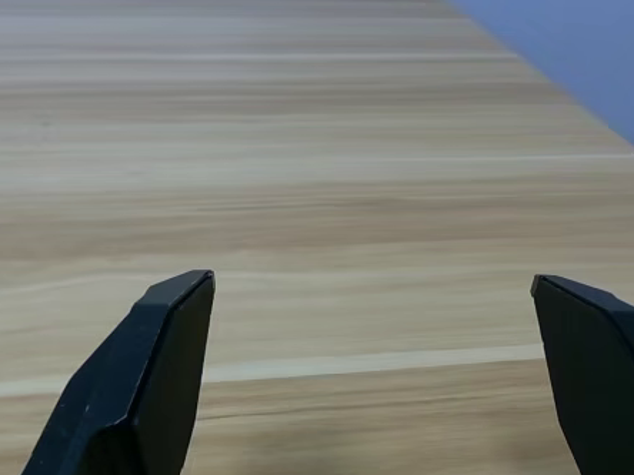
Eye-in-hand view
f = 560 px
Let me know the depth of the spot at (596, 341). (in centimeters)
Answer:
~10.1 cm
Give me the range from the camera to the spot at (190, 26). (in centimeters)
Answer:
~63.0 cm
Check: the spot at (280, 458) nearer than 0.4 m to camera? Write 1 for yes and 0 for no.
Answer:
1
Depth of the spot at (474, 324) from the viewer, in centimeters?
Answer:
~21.5 cm
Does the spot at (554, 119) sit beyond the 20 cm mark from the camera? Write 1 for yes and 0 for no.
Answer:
1
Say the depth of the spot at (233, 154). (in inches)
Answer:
~14.2 in
